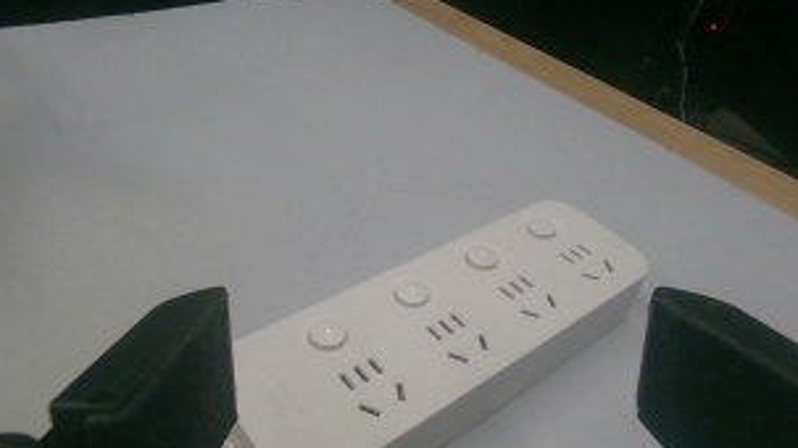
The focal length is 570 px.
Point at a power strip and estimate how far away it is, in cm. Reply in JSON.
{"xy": [370, 375], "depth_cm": 21.1}
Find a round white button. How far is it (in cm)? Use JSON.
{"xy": [409, 291], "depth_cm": 24.3}
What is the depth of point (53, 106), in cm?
38.9
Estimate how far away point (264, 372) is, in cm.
20.7
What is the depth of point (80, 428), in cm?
6.3
